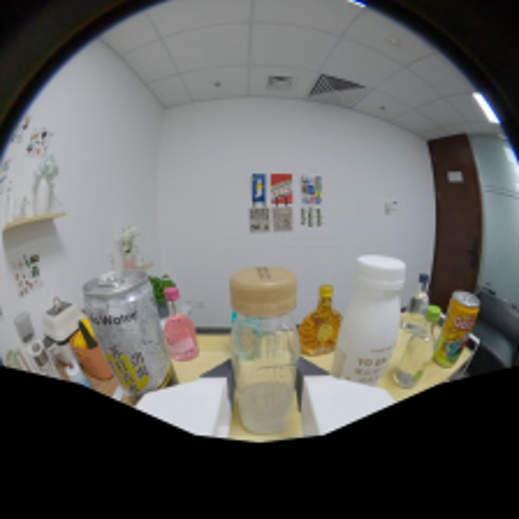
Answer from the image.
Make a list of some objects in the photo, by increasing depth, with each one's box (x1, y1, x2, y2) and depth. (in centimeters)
silver beverage can: [83, 271, 178, 399]; 9.6 cm
white plastic bottle: [331, 255, 405, 387]; 12.1 cm
pink glass bottle: [165, 287, 199, 361]; 22.7 cm
amber glass bottle: [299, 285, 343, 357]; 23.7 cm
green potted plant: [148, 273, 176, 317]; 124.7 cm

